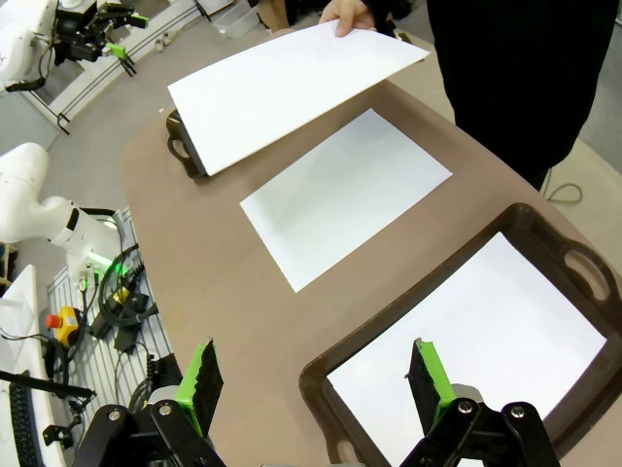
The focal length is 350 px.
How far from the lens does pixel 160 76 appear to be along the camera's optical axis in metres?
3.06

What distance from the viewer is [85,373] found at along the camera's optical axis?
29.44 inches

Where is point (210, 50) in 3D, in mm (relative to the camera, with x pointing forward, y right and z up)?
(2953, -993, 1883)

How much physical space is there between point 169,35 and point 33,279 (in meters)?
3.66

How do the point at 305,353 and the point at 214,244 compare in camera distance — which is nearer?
the point at 305,353

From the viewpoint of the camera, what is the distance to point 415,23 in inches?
84.47

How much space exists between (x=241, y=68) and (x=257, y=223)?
9.95 inches

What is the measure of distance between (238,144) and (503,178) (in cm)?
38.6

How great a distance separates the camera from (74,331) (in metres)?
0.77

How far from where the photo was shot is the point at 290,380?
0.45 m

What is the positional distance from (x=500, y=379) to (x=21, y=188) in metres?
0.94

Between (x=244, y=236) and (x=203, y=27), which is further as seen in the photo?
(x=203, y=27)

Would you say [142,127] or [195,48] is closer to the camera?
[142,127]

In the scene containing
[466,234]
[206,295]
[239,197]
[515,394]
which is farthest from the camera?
[239,197]

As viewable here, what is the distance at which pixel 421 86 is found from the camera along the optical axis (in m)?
1.81

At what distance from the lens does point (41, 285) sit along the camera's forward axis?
2.24 metres

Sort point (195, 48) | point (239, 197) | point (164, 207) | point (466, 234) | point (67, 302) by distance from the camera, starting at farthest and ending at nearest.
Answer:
1. point (195, 48)
2. point (67, 302)
3. point (164, 207)
4. point (239, 197)
5. point (466, 234)

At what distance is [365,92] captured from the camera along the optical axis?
63.9cm

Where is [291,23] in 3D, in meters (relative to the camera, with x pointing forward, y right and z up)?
(2.506, -0.180, 1.819)

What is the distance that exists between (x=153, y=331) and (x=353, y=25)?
728 mm

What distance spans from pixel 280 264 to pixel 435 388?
0.44 meters

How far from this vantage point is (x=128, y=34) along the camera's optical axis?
3.21 meters

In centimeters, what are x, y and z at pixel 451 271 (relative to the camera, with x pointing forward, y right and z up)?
(42.9, 17.8, -3.5)
